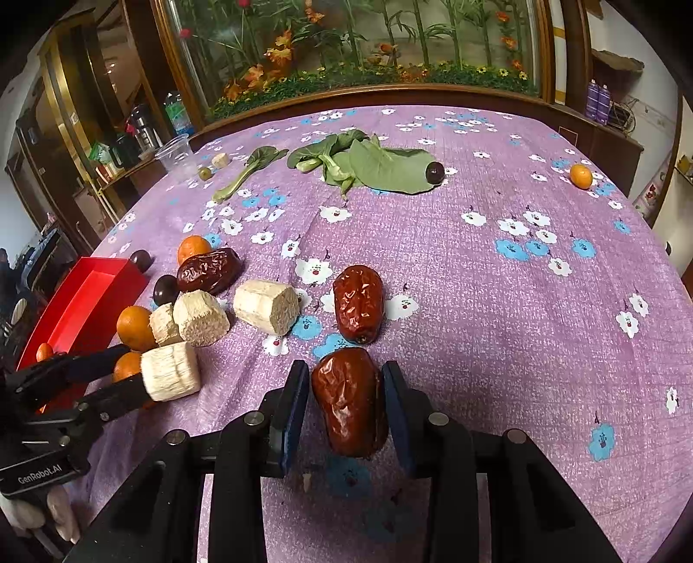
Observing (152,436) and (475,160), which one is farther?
(475,160)

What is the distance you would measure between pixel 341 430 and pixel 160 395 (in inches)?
4.14

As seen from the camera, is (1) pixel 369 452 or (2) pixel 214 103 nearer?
(1) pixel 369 452

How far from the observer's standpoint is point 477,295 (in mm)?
147

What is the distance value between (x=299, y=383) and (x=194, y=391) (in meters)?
0.079

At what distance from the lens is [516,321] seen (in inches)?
5.15

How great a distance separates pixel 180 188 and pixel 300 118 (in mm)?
315

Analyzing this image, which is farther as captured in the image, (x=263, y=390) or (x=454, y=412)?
(x=263, y=390)

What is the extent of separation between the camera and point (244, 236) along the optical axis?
0.228 metres

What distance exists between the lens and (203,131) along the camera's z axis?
1099 mm

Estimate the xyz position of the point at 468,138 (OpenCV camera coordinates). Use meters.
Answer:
(0.188, -0.240, 0.311)

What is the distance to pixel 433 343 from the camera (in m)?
0.134

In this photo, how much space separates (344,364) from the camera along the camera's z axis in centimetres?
10.7

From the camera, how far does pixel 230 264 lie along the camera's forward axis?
182 mm

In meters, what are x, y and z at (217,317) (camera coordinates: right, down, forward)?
(-0.077, 0.012, 0.151)

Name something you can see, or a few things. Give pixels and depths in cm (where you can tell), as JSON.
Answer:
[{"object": "wrinkled red date", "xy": [346, 402], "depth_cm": 9.9}, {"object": "purple flowered cloth", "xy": [497, 303], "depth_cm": 14.1}, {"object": "small orange", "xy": [581, 175]}]

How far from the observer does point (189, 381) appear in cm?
12.6

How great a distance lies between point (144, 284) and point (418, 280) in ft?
0.853
